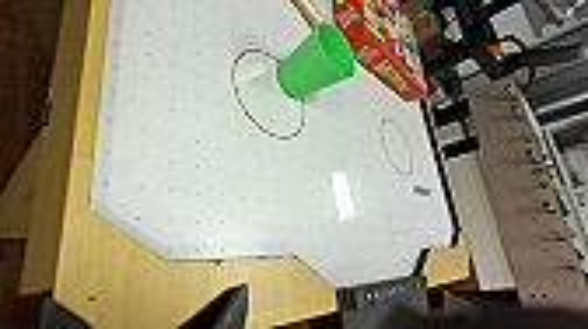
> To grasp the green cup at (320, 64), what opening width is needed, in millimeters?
Approximately 61mm
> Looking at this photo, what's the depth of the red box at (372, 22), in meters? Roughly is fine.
Approximately 0.62m
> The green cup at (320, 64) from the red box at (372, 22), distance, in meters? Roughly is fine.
Approximately 0.30m
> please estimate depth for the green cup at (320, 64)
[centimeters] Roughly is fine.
Approximately 39cm
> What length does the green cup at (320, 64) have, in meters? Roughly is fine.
Approximately 0.11m
